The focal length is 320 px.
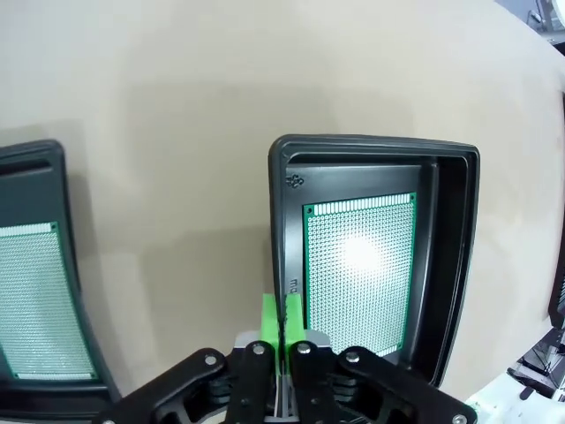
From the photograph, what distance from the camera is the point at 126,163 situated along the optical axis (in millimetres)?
181

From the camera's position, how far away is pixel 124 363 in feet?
0.644

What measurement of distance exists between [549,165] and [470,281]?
26.7cm

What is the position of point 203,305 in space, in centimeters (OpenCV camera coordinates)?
(-5.6, 6.2, 21.3)

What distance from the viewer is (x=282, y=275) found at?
0.419ft

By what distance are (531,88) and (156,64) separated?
1.574 ft

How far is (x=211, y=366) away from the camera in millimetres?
94

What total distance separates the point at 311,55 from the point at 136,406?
0.231 meters

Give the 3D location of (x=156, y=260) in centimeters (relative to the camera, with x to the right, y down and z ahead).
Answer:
(-8.3, 2.9, 19.6)

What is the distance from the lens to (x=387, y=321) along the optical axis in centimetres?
18.6

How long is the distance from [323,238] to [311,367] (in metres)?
0.073

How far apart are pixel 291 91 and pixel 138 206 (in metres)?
0.130

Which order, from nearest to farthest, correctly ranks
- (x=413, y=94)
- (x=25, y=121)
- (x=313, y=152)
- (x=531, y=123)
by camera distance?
(x=313, y=152) → (x=25, y=121) → (x=413, y=94) → (x=531, y=123)

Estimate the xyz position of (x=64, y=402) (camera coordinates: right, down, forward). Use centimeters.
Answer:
(-16.3, 13.9, 16.7)

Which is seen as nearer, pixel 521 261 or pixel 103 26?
pixel 103 26

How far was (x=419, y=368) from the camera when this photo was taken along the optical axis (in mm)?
197

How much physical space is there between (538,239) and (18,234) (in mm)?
622

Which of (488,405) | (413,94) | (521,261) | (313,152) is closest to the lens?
(313,152)

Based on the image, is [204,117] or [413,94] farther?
[413,94]

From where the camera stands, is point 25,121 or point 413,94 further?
point 413,94

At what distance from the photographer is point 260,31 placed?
7.77 inches

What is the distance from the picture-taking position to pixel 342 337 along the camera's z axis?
0.176 m

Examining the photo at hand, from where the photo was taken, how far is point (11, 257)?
0.512 ft
